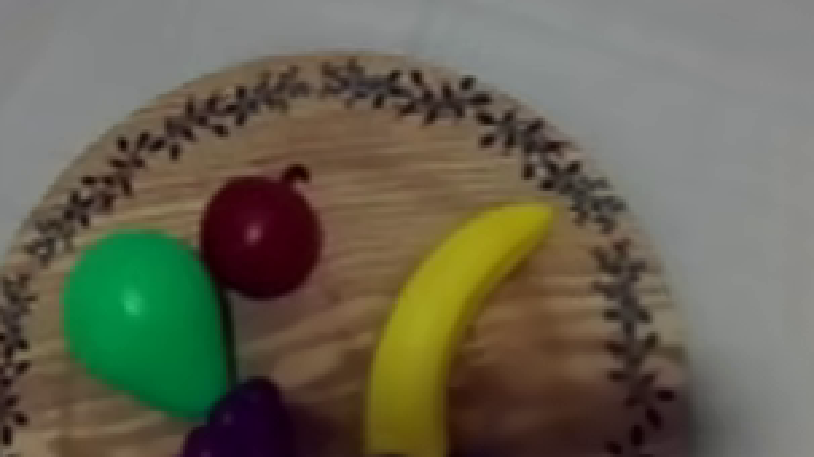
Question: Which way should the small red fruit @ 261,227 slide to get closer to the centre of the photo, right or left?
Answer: Right

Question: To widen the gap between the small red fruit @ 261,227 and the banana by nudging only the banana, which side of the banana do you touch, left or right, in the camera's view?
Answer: Left

